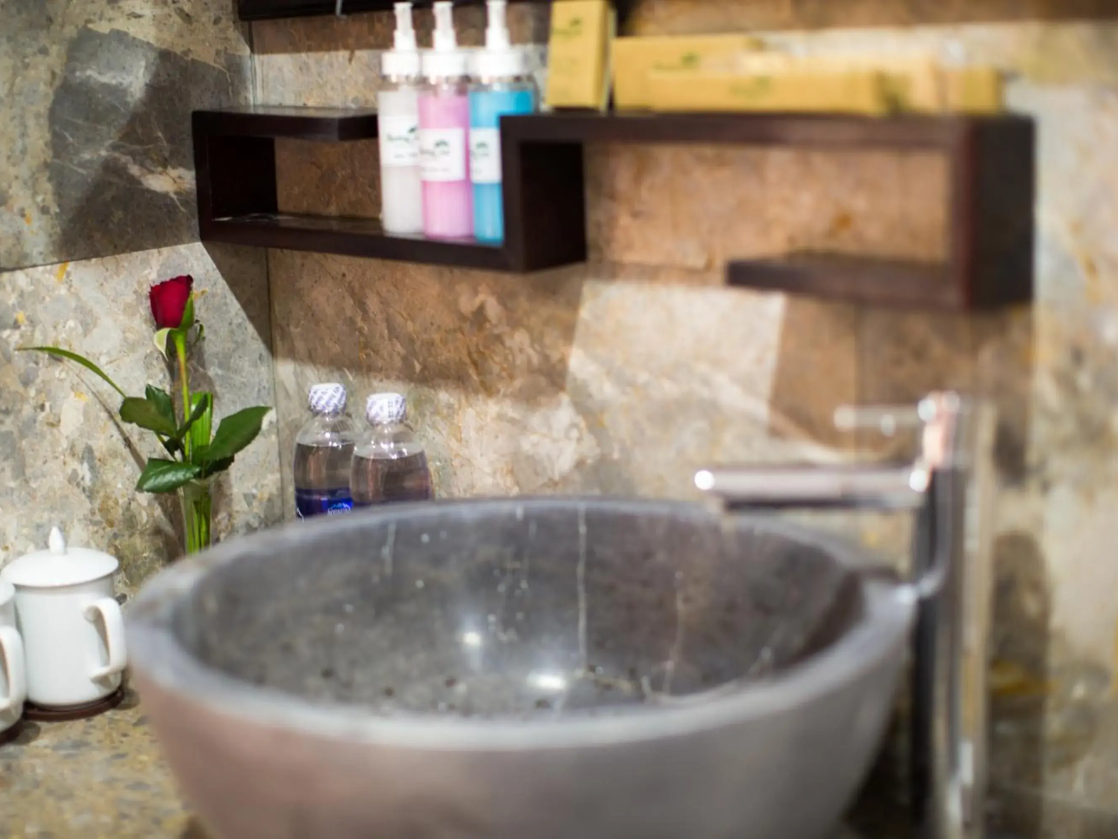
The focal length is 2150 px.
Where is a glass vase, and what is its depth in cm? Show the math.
Position in the image: (196, 514)
Endpoints: (195, 552), (196, 480)
Span in the image = sqrt((196 - 195)^2 + (552 - 480)^2) = 72 px
True span: about 6.3 cm
Depth = focal length * true span / span in the image = 2150 * 6.3 / 72 = 188.1 cm
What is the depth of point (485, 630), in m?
1.594
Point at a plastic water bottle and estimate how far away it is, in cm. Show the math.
Position in the image: (323, 454)
Endpoints: (318, 514), (331, 383)
Span in the image = sqrt((331 - 318)^2 + (514 - 383)^2) = 132 px
True span: about 11.8 cm
Depth = focal length * true span / span in the image = 2150 * 11.8 / 132 = 192.2 cm
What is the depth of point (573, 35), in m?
1.632
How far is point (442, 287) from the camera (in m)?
1.843
